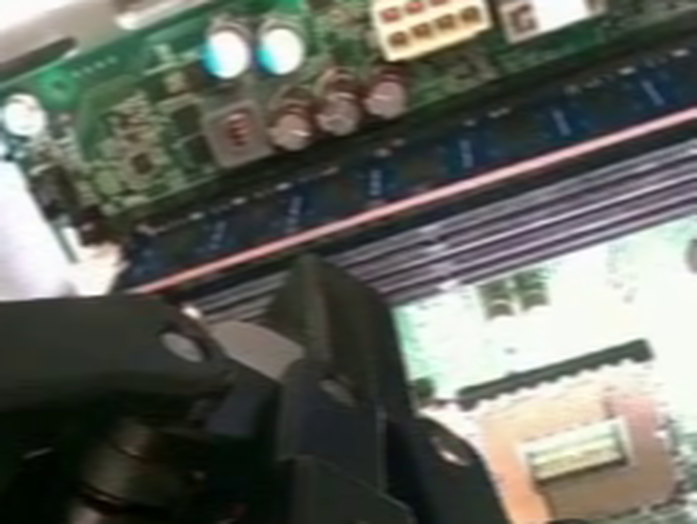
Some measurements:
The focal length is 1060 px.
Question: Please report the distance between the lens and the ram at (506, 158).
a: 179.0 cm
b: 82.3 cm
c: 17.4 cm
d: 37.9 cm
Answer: c: 17.4 cm

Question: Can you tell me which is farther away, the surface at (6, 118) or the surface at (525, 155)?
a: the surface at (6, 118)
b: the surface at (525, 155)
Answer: a: the surface at (6, 118)

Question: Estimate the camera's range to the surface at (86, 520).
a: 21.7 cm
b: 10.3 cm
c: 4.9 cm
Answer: b: 10.3 cm

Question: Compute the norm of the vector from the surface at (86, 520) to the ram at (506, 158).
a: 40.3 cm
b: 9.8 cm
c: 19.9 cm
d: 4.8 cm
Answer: b: 9.8 cm

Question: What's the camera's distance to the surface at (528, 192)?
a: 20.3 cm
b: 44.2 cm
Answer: a: 20.3 cm

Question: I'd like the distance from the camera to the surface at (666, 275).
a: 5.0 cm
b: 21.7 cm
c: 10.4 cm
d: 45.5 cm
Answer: b: 21.7 cm

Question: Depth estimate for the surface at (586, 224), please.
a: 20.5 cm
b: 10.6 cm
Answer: a: 20.5 cm

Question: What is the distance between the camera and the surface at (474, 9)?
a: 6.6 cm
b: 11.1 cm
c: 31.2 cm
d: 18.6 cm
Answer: d: 18.6 cm

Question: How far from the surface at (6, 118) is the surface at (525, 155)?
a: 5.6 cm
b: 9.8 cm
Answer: b: 9.8 cm

